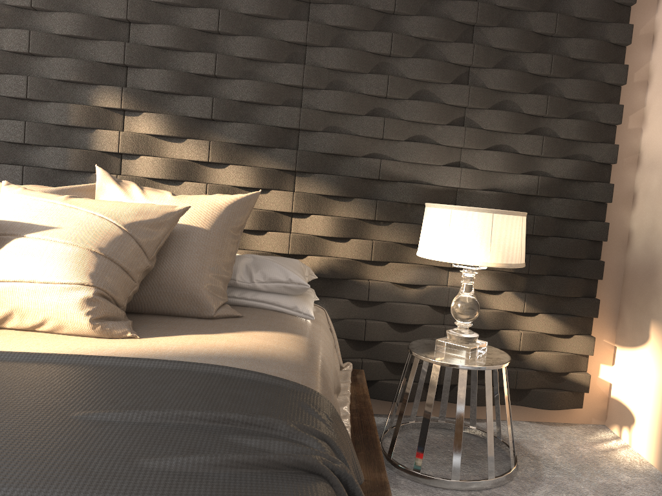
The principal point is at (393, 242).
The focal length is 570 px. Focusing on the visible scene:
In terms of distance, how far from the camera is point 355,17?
2.67 metres

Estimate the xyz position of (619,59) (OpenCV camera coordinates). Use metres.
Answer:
(1.14, -0.93, 2.88)

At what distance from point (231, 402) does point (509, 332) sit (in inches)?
75.1

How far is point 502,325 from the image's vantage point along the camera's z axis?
2901 mm

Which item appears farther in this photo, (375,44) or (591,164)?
(591,164)

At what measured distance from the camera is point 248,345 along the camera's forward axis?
1747 mm

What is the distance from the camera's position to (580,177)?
2.87 metres

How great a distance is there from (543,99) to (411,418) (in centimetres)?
170

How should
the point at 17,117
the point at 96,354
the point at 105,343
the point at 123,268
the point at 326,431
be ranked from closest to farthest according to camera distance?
the point at 326,431, the point at 96,354, the point at 105,343, the point at 123,268, the point at 17,117

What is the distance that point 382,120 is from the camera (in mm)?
2726

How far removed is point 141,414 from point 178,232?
3.36 feet

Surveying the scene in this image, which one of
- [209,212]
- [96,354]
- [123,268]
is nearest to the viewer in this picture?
[96,354]

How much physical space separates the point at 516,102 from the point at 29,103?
2.27m

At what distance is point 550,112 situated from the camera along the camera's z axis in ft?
9.26

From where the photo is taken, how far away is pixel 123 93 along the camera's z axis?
2.57m

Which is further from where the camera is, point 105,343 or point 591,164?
point 591,164

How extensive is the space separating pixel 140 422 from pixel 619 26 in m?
2.78

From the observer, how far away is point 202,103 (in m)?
2.62

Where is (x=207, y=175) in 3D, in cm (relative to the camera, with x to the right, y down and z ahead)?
(-88, -32, 269)

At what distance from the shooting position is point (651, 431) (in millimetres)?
2664

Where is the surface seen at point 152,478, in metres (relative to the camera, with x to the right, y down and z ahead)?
(-0.39, 0.38, 0.91)

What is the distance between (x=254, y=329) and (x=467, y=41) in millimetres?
1756
